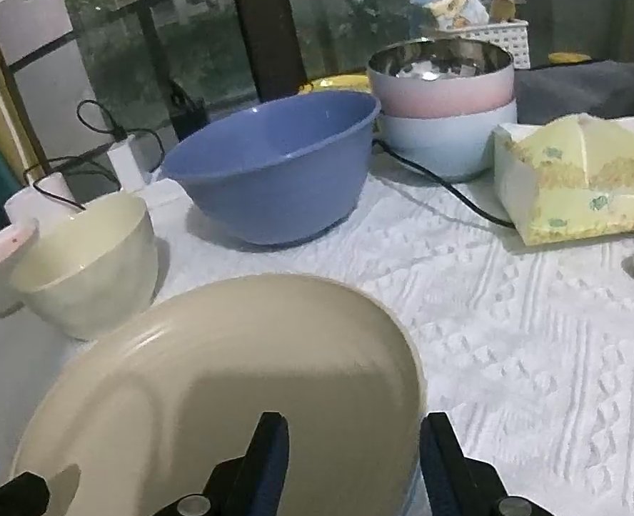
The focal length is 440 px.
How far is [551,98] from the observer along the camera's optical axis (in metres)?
0.35

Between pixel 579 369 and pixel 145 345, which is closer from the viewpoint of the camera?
pixel 579 369

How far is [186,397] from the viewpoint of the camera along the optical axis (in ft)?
0.70

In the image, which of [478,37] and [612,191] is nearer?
[612,191]

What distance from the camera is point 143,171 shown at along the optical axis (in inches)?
18.59

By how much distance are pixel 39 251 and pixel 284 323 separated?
0.764 ft

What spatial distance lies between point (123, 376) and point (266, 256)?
143mm

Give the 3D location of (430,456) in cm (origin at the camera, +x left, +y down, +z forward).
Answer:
(-2.8, 4.9, 9.8)

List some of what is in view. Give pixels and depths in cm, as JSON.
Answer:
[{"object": "large cream plate", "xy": [215, 399], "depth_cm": 21.0}, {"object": "blue plate", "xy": [312, 508], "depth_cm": 15.0}, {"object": "tissue pack", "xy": [587, 184], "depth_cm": 23.6}]

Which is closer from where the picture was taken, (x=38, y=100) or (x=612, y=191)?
(x=612, y=191)

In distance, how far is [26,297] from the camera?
0.822 feet

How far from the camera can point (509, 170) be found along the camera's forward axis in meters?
0.27

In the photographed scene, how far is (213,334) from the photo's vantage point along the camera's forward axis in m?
0.24

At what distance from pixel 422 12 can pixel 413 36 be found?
56 mm

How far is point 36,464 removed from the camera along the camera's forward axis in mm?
167

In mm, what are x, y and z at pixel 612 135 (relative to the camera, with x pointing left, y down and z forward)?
(-188, -86, 232)

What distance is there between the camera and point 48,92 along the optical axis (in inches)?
67.54

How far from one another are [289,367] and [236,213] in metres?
0.12
